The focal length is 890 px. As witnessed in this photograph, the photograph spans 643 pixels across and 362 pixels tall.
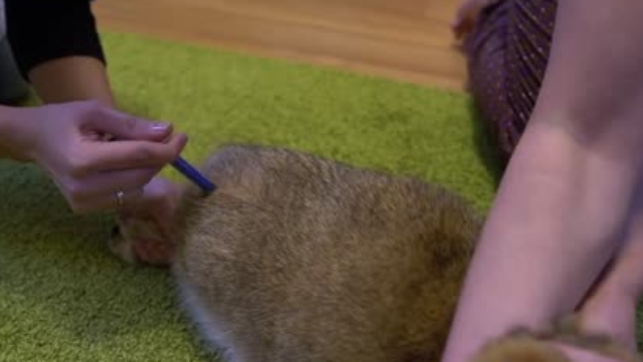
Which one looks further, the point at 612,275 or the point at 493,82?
the point at 493,82

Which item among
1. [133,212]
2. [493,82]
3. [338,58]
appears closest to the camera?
[133,212]

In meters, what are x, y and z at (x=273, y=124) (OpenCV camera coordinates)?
(-0.07, -0.08, 1.34)

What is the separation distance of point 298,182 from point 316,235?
0.28 ft

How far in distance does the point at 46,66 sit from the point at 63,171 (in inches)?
11.7

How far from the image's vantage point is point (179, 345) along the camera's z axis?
93cm

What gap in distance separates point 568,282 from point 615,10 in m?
0.21

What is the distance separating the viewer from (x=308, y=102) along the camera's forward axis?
142cm

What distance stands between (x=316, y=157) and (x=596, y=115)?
322 millimetres

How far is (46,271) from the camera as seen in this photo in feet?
3.35

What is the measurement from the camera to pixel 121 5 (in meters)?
1.80

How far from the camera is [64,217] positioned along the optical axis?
1.12 metres

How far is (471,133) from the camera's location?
1363 millimetres

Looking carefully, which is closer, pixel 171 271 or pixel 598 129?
pixel 598 129

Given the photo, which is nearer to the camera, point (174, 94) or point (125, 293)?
point (125, 293)

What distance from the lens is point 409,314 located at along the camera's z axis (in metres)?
0.74

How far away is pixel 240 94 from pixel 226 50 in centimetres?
20

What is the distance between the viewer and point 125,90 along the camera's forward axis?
4.65 ft

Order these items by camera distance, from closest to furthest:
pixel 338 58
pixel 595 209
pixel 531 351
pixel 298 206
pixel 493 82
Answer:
pixel 531 351, pixel 595 209, pixel 298 206, pixel 493 82, pixel 338 58

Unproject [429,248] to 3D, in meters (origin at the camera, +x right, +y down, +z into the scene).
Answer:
(0.09, 0.06, 0.78)

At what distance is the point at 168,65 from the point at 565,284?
1.00 m

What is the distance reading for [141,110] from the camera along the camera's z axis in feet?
4.47

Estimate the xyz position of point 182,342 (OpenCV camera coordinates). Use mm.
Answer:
(-148, 171, 935)
